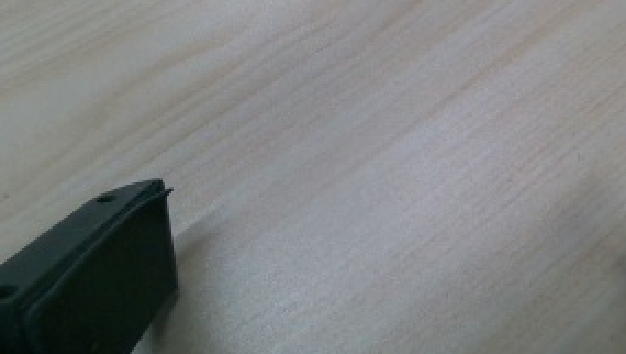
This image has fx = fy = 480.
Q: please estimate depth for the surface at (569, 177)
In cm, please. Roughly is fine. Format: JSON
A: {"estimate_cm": 11}
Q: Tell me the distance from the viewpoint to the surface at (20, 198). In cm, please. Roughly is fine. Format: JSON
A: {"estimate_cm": 12}
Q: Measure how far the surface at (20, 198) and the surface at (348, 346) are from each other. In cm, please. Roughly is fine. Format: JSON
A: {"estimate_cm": 8}
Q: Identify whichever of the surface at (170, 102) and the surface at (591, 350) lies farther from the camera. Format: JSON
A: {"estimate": "surface at (170, 102)"}
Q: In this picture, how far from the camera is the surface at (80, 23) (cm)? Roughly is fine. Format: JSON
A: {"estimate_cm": 14}
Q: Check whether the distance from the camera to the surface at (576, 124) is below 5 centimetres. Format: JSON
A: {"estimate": false}
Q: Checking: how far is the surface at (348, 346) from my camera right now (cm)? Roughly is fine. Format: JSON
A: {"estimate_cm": 10}
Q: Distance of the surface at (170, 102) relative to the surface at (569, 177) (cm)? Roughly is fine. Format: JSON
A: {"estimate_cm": 10}
